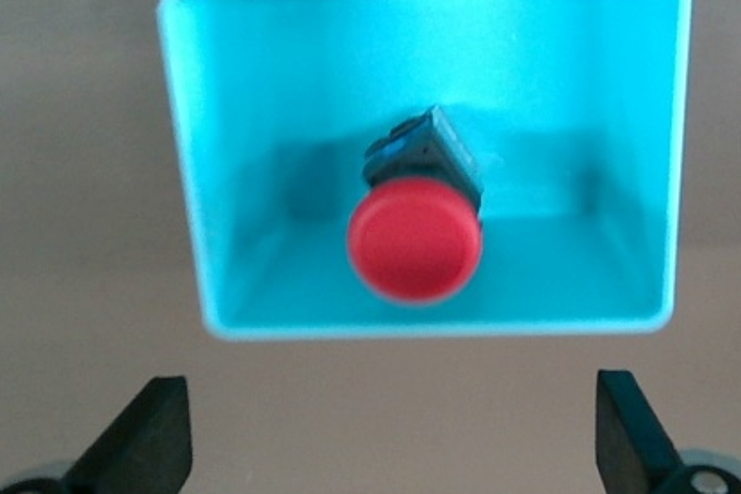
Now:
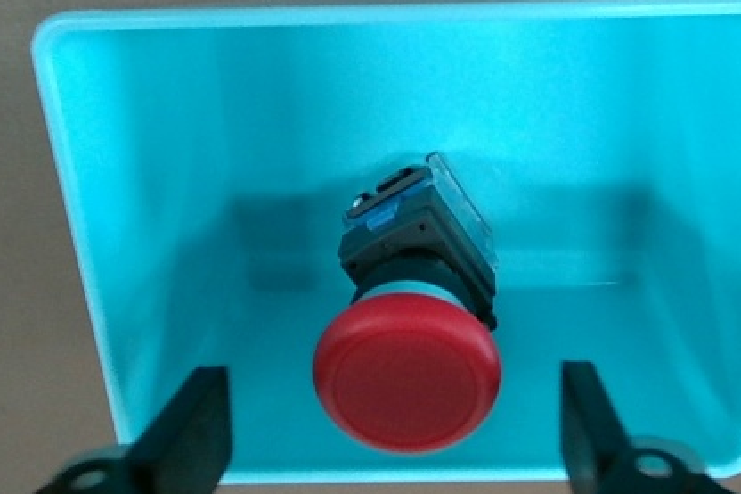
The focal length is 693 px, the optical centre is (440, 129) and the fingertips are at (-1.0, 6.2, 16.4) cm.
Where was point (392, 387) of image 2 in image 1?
[403, 249]
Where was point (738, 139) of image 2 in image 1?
[649, 79]
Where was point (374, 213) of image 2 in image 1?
[389, 145]
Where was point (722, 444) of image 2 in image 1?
[647, 304]
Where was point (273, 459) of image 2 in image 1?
[310, 318]
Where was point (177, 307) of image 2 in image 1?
[240, 214]
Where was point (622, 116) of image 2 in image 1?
[577, 75]
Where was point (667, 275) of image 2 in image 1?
[614, 199]
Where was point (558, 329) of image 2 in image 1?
[532, 246]
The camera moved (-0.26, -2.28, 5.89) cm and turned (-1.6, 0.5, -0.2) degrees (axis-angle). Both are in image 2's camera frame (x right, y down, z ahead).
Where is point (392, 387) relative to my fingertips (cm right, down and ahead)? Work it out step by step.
Match in image 1: (403, 249)
Lens distortion: small
With the camera's turn undone = (403, 249) rotated by (1.6, -0.5, 0.2) degrees = (397, 229)
Shift in y = 229 − 387 = -158 px
Pixels from centre = 229 − 129 = 100 px
Depth = (focal length × move down − pixels from centre × move ahead) / shift = (693 × (-2.28) − 100 × 5.89) / (-158) = (-1580.04 − 589) / (-158) = -2169.04 / (-158) = 13.7 cm
Right of the camera = (x − centre x) × depth / focal length = (392 − 440) × 13.7 / 693 = -0.9 cm
Down from the camera = (y − centre y) × depth / focal length = (387 − 129) × 13.7 / 693 = 5.1 cm
Offset = (right, down, depth) − fingertips = (-0.9, 5.1, 13.7) − (-1.0, 6.2, 16.4) = (0.1, -1.1, -2.7) cm
Between the fingers? maybe
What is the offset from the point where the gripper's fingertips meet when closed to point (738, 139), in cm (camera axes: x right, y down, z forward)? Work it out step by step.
Match in image 1: (649, 79)
Lens distortion: small
With the camera's turn undone = (649, 79) rotated by (1.6, -0.5, 0.2) degrees = (643, 60)
Shift in x = 643 − 738 = -95 px
Pixels from centre = 643 − 440 = 203 px
Depth = (focal length × move right − pixels from centre × move ahead) / shift = (693 × (-0.26) − 203 × 5.89) / (-95) = (-180.18 − 1195.67) / (-95) = -1375.85 / (-95) = 14.5 cm
Right of the camera = (x − centre x) × depth / focal length = (738 − 440) × 14.5 / 693 = 6.2 cm
Down from the camera = (y − centre y) × depth / focal length = (139 − 129) × 14.5 / 693 = 0.2 cm
Offset = (right, down, depth) − fingertips = (6.2, 0.2, 14.5) − (-1.0, 6.2, 16.4) = (7.2, -6.0, -1.9) cm
Between the fingers? no
